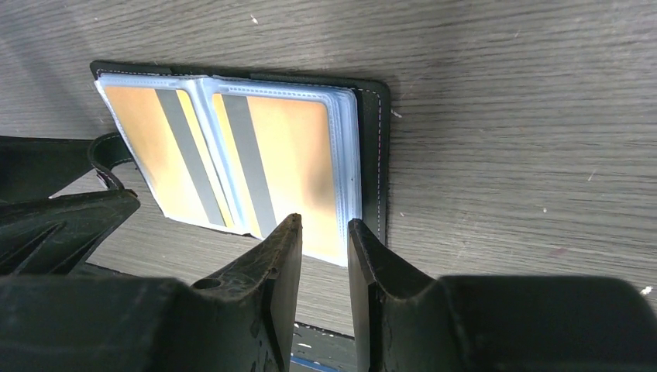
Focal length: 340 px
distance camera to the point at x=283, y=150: 6 in
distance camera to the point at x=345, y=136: 5 in
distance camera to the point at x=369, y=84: 5 in
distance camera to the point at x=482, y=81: 4 in
